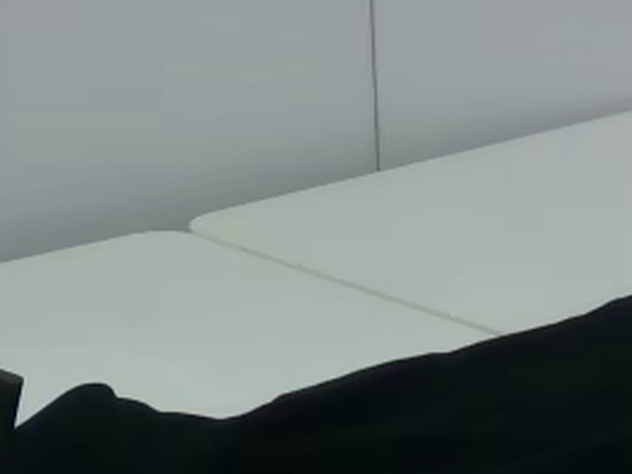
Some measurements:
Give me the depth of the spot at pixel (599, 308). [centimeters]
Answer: 67.2 cm.
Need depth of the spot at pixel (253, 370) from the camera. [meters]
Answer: 0.618 m.
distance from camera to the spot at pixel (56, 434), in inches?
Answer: 20.8 in.
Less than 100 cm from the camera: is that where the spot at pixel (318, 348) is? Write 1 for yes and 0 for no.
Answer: 1
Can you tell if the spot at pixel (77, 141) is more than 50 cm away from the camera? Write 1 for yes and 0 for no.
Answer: 1
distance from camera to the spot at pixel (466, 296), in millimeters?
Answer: 701 mm.
